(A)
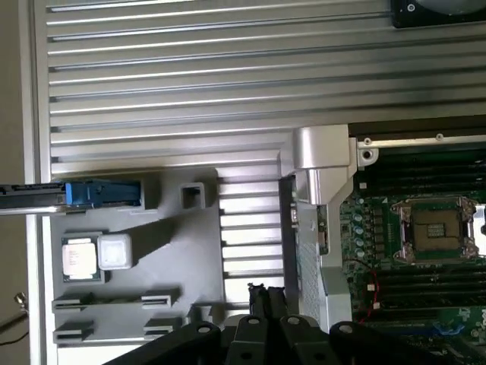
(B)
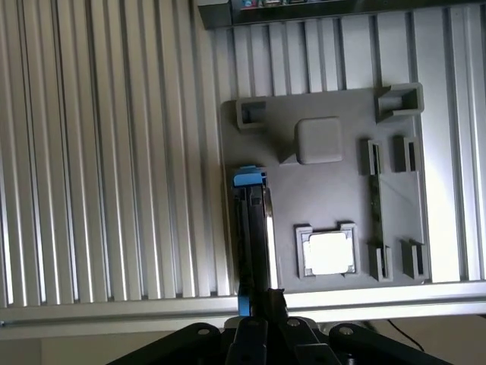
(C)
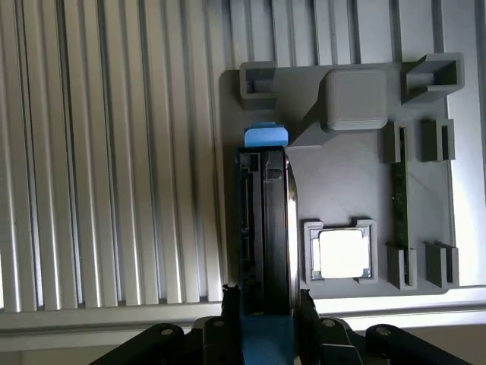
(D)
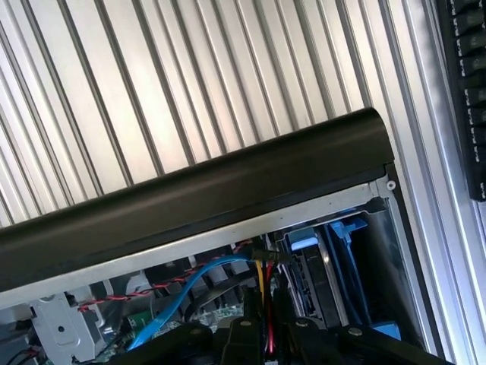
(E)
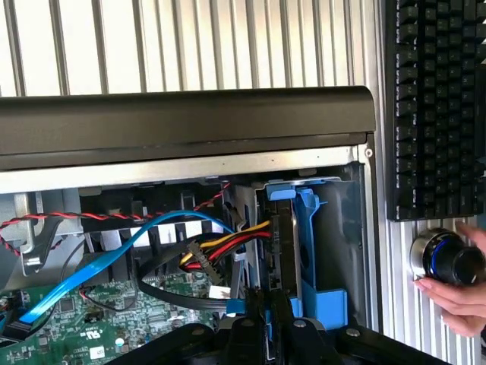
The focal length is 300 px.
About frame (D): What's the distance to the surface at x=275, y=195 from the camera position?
roughly 164 millimetres

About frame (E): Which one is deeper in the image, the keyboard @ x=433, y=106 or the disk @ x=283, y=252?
the keyboard

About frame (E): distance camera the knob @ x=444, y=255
roughly 357 millimetres

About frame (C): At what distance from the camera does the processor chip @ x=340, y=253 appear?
roughly 262 millimetres

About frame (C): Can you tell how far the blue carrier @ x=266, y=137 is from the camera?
roughly 119 millimetres

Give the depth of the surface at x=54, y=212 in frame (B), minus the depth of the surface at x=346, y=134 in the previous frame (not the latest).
184 millimetres

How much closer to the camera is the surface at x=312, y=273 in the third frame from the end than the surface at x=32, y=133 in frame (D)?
81 millimetres

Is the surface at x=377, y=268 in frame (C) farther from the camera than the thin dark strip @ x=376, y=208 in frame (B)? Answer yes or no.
no

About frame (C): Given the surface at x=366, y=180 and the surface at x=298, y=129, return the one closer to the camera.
the surface at x=298, y=129

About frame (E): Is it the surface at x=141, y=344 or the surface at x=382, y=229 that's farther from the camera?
the surface at x=382, y=229

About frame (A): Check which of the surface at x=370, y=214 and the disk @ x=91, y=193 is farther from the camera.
the surface at x=370, y=214

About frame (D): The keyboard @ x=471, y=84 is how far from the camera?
roughly 281 millimetres

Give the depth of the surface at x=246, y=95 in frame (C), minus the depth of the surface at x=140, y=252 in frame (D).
63 millimetres

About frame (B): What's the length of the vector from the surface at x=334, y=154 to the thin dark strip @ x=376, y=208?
roughly 152 millimetres

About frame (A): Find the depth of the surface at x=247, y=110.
roughly 378 millimetres

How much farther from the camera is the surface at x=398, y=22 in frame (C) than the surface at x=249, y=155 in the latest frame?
109 millimetres

